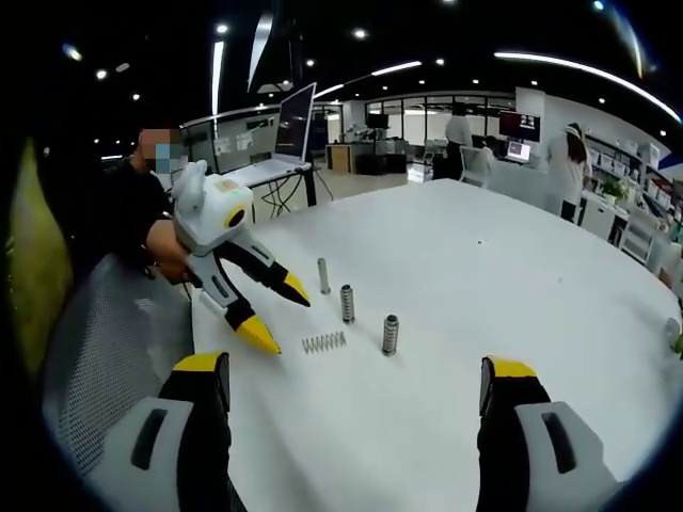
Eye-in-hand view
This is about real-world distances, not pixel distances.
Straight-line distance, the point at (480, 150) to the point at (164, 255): 284 cm.
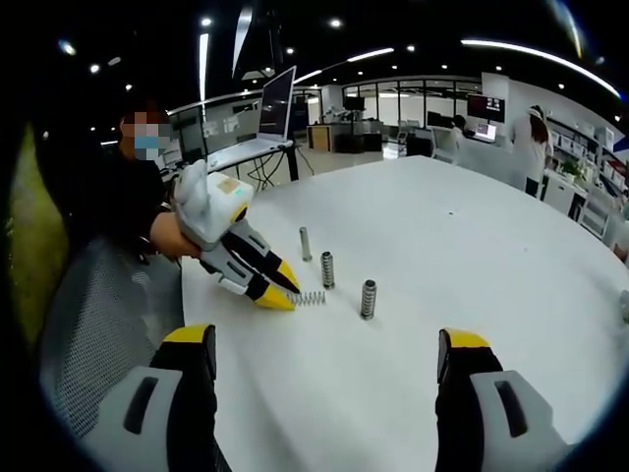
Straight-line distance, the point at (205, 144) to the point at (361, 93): 475 cm.
